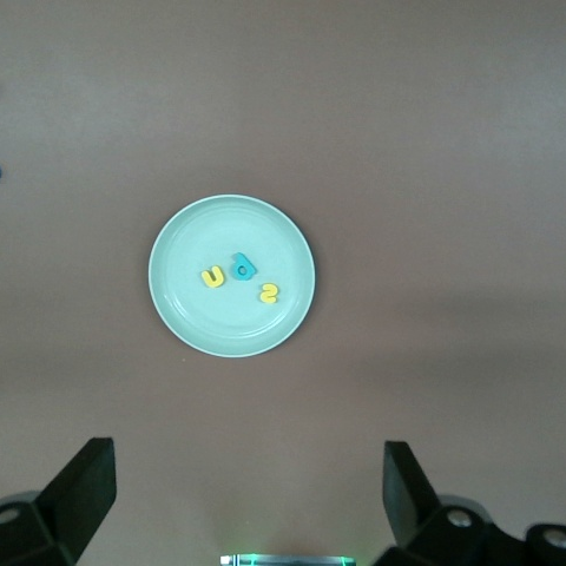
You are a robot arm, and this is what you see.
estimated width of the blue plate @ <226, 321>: 0.198 m
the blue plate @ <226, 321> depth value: 0.577 m
